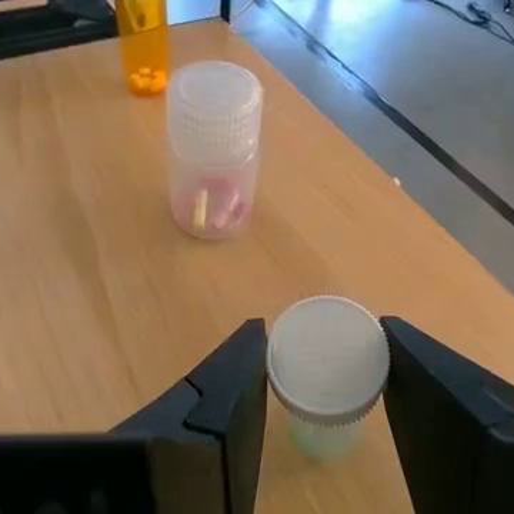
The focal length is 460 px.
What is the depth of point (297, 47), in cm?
220.1
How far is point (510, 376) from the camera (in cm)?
17.2
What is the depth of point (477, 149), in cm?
192.5
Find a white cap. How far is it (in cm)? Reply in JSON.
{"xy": [327, 363], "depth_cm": 9.1}
